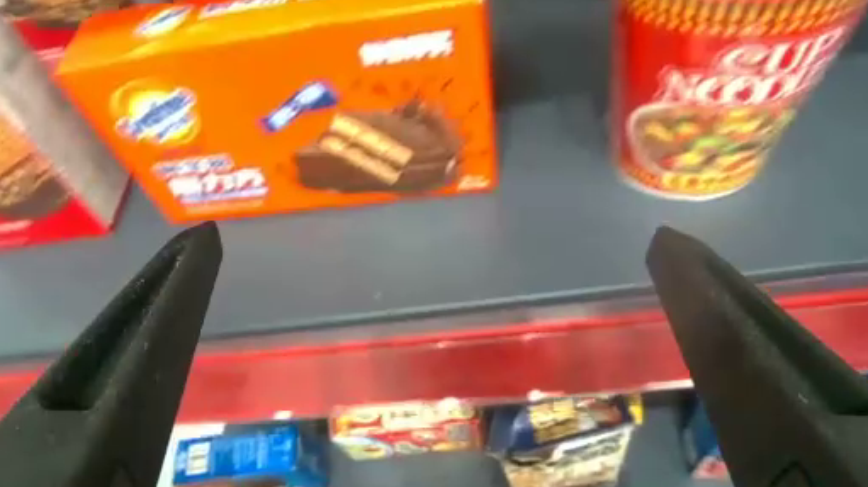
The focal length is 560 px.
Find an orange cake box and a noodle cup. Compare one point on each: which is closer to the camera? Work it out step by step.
Orange cake box: pixel (291, 99), depth ~ 21.7 cm
Noodle cup: pixel (732, 29), depth ~ 16.2 cm
Depths: 16.2 < 21.7
Answer: noodle cup
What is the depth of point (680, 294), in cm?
11.2
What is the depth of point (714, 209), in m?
0.232
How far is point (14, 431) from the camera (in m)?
0.074
